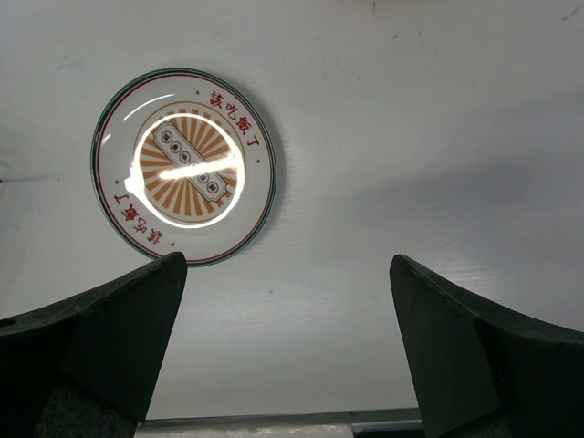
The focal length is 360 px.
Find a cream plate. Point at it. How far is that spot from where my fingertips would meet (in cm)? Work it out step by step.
Where the fingertips would meet: pixel (286, 262), depth ≈ 14.9 cm
Cream plate: pixel (183, 161), depth ≈ 33.6 cm
Ahead = object depth - fingertip depth = 33.6 - 14.9 = 18.7 cm
Right of the fingertips ≈ -10.3 cm
Down from the fingertips ≈ -7.0 cm
Total distance = √(ahead² + right² + down²) = √(18.7² + (-10.3)² + (-7.0)²) = 22.5 cm
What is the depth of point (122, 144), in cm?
34.1
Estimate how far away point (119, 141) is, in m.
0.341
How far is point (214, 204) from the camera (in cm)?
33.8
